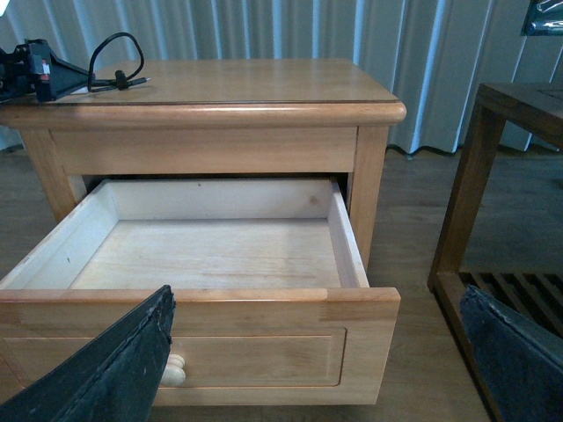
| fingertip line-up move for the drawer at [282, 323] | Left by 8 millimetres; down by 142 millimetres |
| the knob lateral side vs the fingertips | Left |
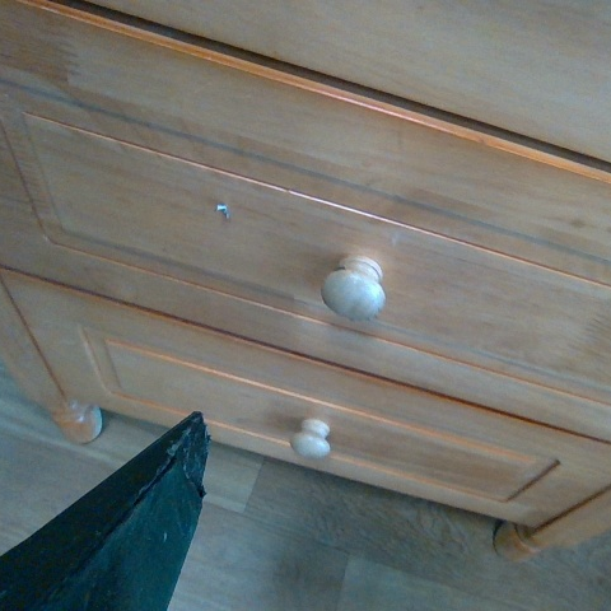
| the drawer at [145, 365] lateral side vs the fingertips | Left |
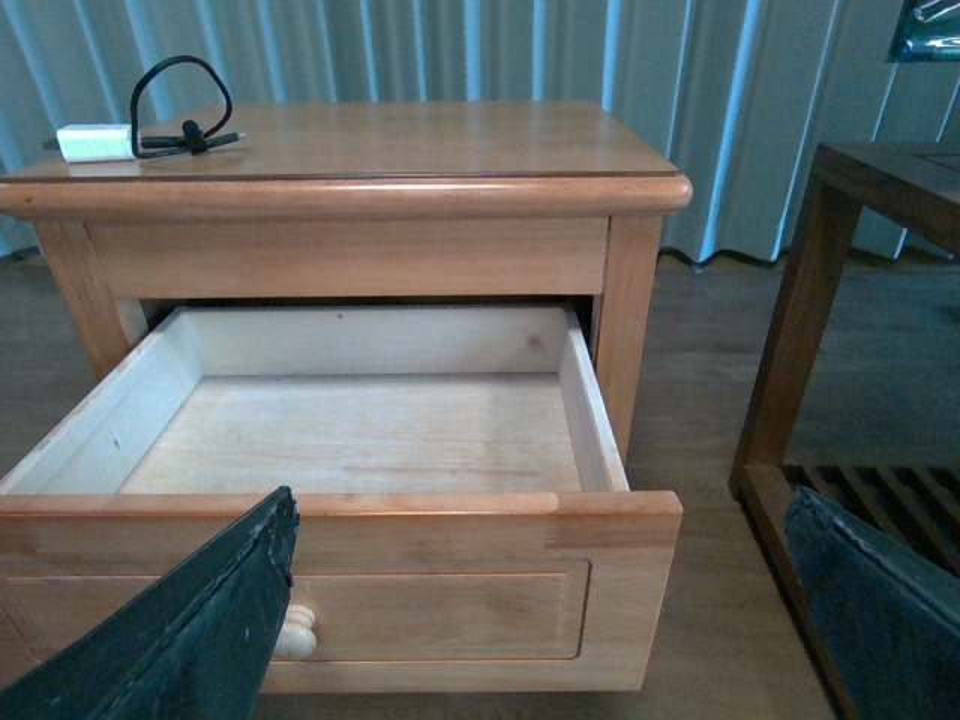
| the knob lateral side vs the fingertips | Left |
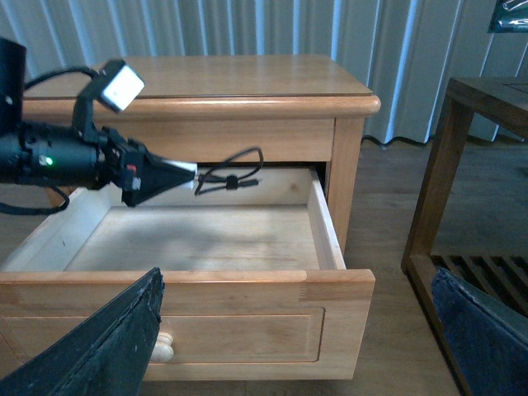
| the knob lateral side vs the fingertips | Left |
